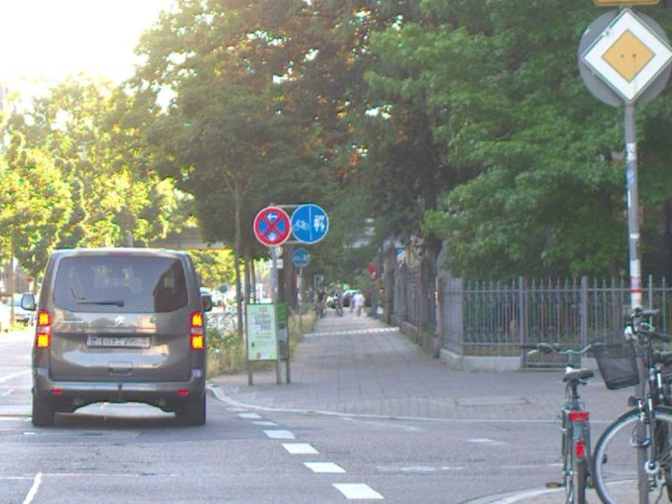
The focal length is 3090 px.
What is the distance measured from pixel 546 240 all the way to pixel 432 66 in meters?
9.98

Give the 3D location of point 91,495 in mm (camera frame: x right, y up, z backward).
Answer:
(-1678, -1662, -21185)

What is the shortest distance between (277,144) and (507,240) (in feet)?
36.4

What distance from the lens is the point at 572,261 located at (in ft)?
180

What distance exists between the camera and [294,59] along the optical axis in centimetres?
6725

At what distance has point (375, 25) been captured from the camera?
57942 millimetres

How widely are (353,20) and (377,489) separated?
4507cm

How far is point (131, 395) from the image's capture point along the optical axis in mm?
32427

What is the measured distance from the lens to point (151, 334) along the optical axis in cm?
3184

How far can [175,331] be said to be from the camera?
3183 cm

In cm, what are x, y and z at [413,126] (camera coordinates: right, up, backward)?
(149, 242, -6027)

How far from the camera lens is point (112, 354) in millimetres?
31798

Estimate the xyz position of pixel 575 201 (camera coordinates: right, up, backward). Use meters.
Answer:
(3.90, 0.81, -50.97)

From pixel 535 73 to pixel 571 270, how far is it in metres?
4.45

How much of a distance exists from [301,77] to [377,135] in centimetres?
256

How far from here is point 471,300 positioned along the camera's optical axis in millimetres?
55325

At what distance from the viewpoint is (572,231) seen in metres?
54.5
